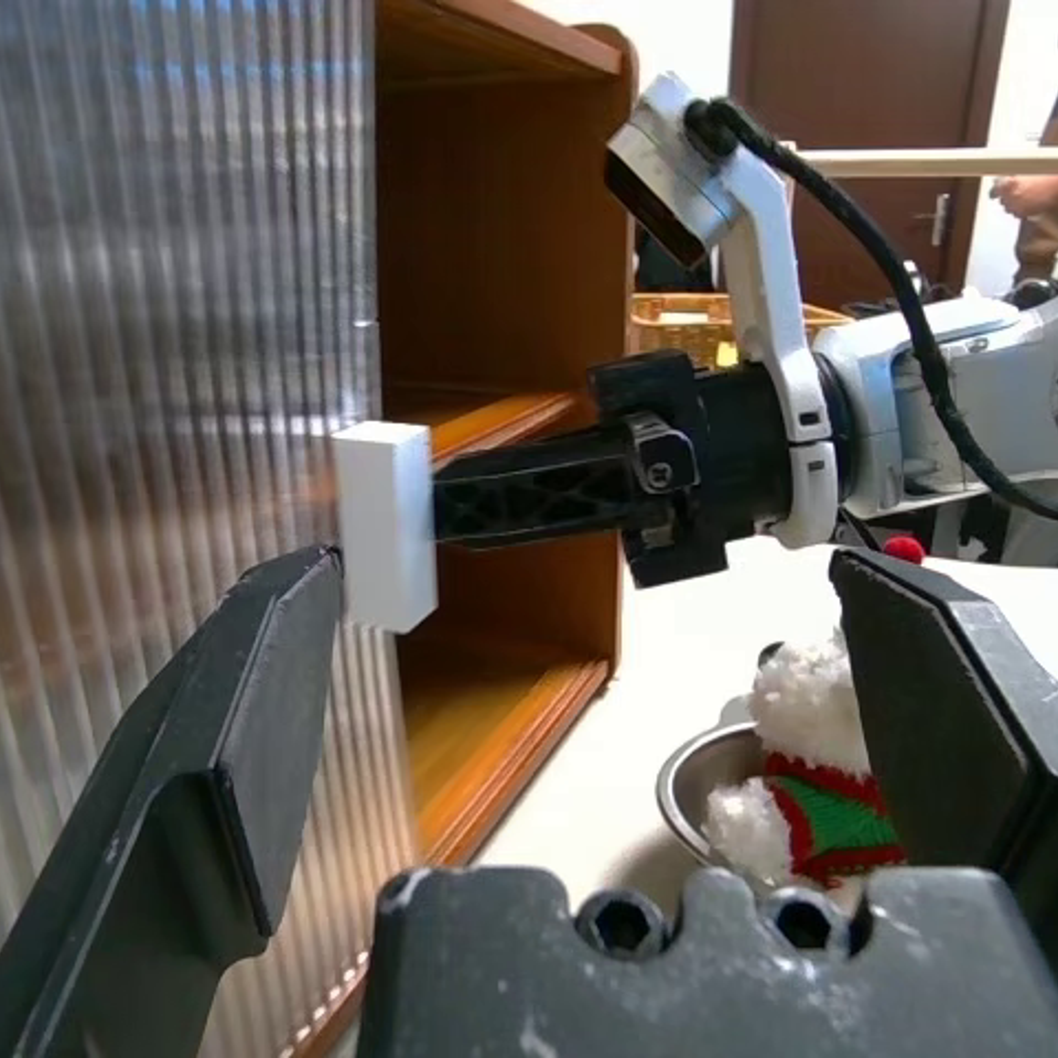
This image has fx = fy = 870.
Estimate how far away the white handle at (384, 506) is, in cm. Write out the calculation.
Real size ~ 5.3 cm
Edges: (380, 421), (391, 632)
Apparent size = sqrt((391 - 380)**2 + (632 - 421)**2) = 211 px
Distance = focal length * real size / apparent size = 870 * 5.3 / 211 = 21.9 cm
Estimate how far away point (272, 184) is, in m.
0.19
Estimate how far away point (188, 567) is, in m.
0.18
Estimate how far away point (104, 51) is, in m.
0.15
